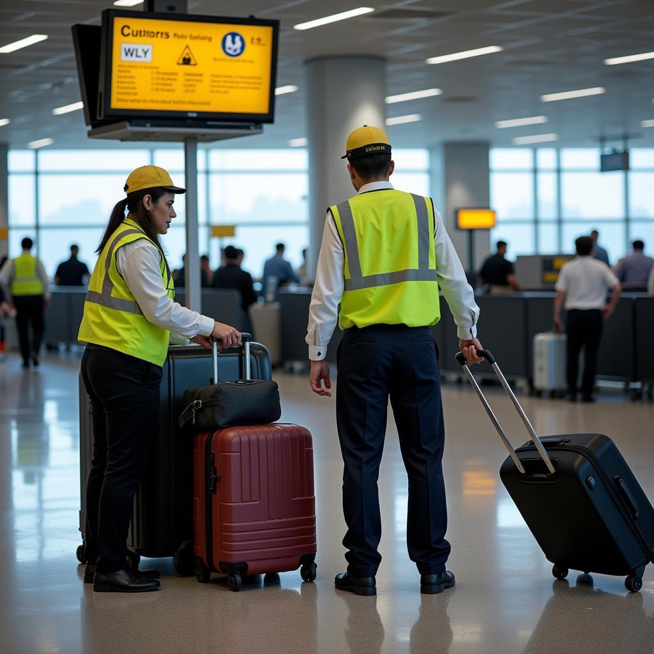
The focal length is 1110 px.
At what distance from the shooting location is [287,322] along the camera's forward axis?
48.0ft

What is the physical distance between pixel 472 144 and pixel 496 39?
12143mm

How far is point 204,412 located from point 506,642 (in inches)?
56.7

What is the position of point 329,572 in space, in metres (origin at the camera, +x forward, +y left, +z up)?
(4.57, -0.01, -1.01)

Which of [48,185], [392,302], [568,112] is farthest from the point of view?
[48,185]

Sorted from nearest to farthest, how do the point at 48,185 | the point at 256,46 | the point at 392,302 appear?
the point at 392,302 < the point at 256,46 < the point at 48,185

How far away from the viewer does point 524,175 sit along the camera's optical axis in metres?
28.0

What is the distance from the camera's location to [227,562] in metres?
4.23

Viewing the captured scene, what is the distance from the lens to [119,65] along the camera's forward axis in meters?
6.84

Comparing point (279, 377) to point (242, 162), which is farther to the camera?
point (242, 162)

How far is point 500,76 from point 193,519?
1304 centimetres

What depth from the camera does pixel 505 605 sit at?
4047mm

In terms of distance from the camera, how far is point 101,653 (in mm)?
3541

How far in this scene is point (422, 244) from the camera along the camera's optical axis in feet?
13.8

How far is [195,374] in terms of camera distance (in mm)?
4594

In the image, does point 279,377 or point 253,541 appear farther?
point 279,377

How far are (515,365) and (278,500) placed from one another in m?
8.01

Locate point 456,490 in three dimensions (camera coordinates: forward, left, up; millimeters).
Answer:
(6371, -743, -932)

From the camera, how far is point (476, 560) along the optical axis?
187 inches

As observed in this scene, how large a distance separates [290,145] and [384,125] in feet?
35.6

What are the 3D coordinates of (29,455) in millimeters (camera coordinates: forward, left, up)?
(7957, 2122, -914)

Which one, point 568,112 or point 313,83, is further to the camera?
point 568,112

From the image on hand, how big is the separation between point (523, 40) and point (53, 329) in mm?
9848
